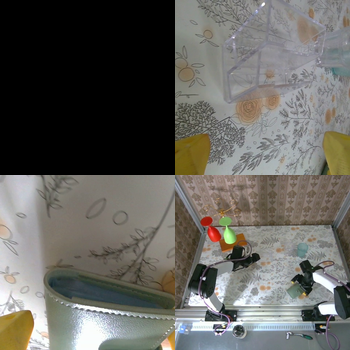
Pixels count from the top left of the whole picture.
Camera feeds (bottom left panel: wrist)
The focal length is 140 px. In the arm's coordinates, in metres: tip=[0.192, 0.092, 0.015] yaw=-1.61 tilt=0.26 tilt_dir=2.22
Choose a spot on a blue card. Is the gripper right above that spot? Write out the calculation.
Blue card: at (99, 292)
Where the gripper would land: (98, 316)
Gap right in the image ≈ 0.000 m
Gap up in the image ≈ 0.021 m
Image right, in the arm's axes = (cos(yaw), sin(yaw)) = (cos(-1.61), sin(-1.61)) = (-0.039, -0.999)
Image up, in the arm's axes = (-sin(yaw), cos(yaw)) = (0.999, -0.039)
Move = gap right × image right + gap up × image up = 0.000 × (-0.039, -0.999) + 0.021 × (0.999, -0.039) = (0.021, -0.001) m
New position = tip + move = (0.192, 0.092) + (0.021, -0.001) = (0.213, 0.091) m
Distance to move = √(0.021² + (-0.001)²) = 0.021 m
Lined up (within 0.02 m)? 0.021 ≥ 0.02, so no
